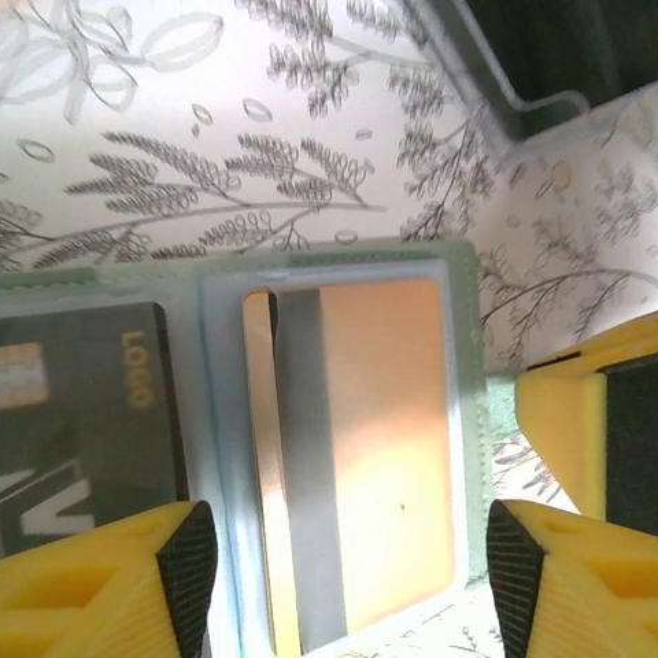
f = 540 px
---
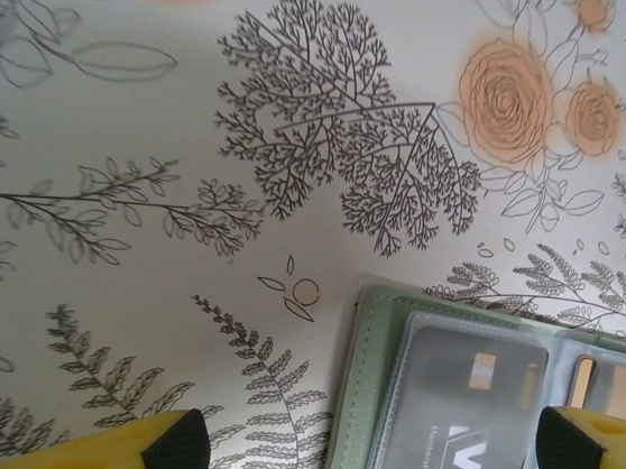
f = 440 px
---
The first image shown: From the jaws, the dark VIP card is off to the left as seen in the photo.
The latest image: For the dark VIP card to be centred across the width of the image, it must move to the left.
